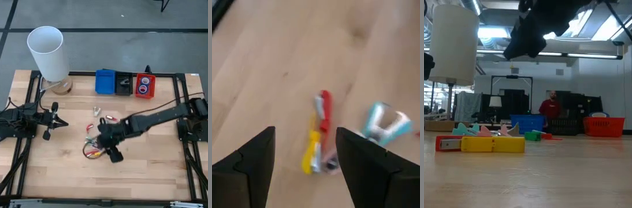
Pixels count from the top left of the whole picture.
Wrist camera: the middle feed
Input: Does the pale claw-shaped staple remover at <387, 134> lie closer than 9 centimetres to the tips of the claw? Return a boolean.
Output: False
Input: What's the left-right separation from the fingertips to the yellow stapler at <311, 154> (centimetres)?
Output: 1.5 centimetres to the right.
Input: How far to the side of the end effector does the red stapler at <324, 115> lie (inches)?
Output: 1.2 inches to the right.
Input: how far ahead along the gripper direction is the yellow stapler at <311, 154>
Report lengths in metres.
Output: 0.089 metres.
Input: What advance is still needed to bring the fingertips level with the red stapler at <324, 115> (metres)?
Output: 0.112 metres.
